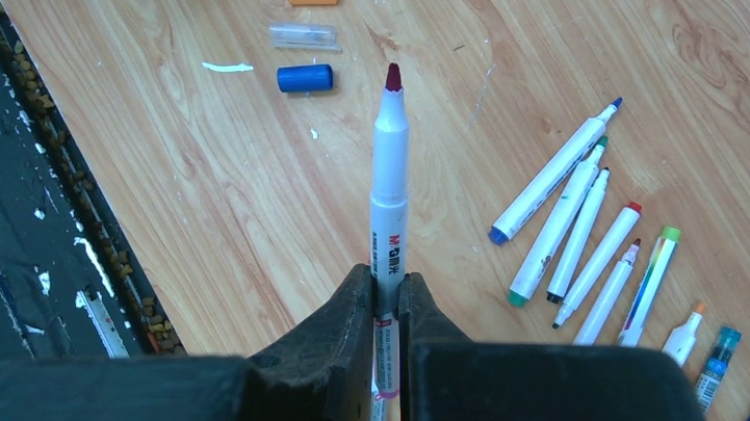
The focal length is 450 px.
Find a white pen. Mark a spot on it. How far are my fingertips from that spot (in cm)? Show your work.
Where the fingertips would meet: pixel (388, 280), depth ≈ 14.9 cm
White pen: pixel (577, 146), depth ≈ 25.8 cm
Ahead = object depth − fingertip depth = 25.8 − 14.9 = 10.9 cm
Right of the fingertips ≈ 10.5 cm
Down from the fingertips ≈ -6.4 cm
Total distance = √(ahead² + right² + down²) = √(10.9² + 10.5² + (-6.4)²) = 16.4 cm
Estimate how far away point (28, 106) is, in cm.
29.0
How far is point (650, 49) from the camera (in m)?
0.27
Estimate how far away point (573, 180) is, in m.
0.26
